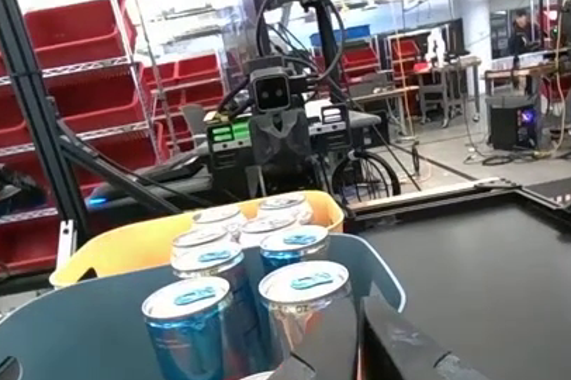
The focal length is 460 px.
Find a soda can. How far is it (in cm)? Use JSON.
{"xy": [294, 245], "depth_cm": 34.0}
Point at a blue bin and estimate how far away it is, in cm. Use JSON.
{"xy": [66, 355], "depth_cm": 38.8}
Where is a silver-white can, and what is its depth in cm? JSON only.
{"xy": [225, 217], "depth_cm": 50.2}
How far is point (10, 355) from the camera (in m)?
0.334
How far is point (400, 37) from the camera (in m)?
5.253
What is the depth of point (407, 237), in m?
0.703
